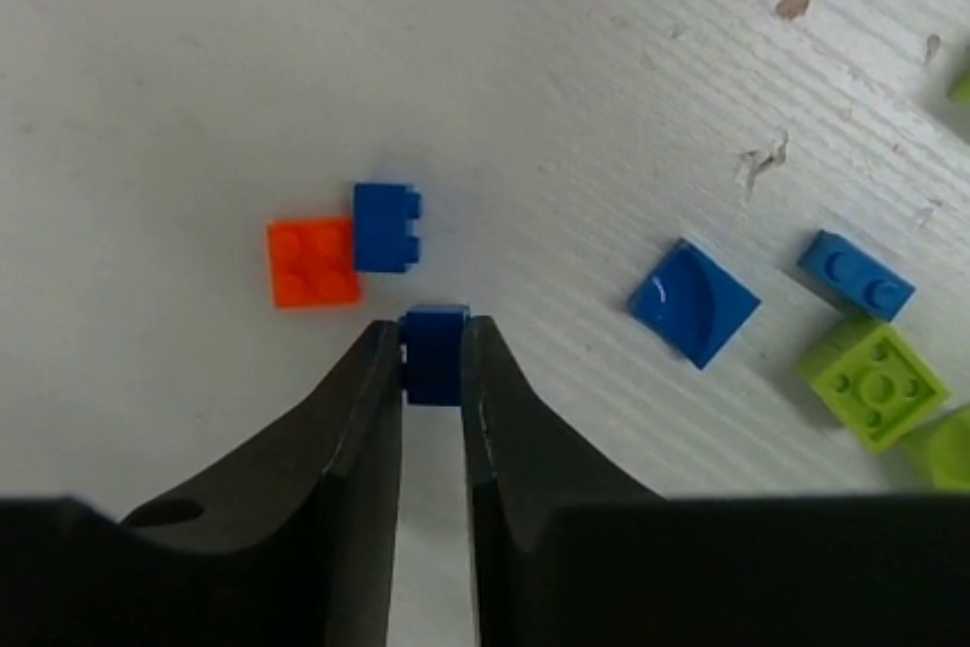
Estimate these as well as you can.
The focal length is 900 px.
Question: I need the small blue plastic brick @ x=691, y=300 at the orange brick @ x=312, y=250. Do I move it left or right in the picture?
Answer: Left.

Question: Does the orange brick @ x=312, y=250 have a width above 1 inch? Return a boolean.
Answer: False

Question: Is the width of the small blue plastic brick @ x=691, y=300 shorter than 2 inches? Return a boolean.
Answer: True

